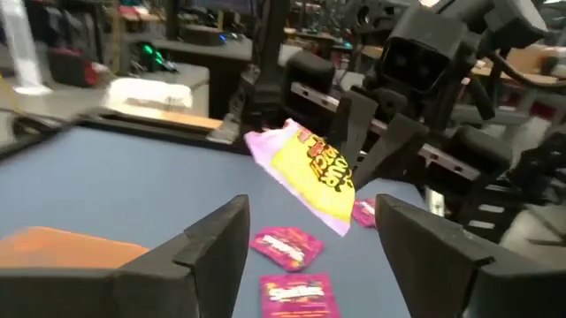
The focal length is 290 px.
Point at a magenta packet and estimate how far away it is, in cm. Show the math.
Position in the image: (297, 295)
Endpoints: (261, 295), (333, 295)
Size in pixels = 333 - 261 = 72 px
Physical size ≈ 8.1 cm
Depth = focal length · physical size / size in pixels = 290 · 8.1 / 72 = 32.6 cm
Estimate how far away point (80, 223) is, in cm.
36.2
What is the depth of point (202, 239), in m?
0.069
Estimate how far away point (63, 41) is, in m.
3.467
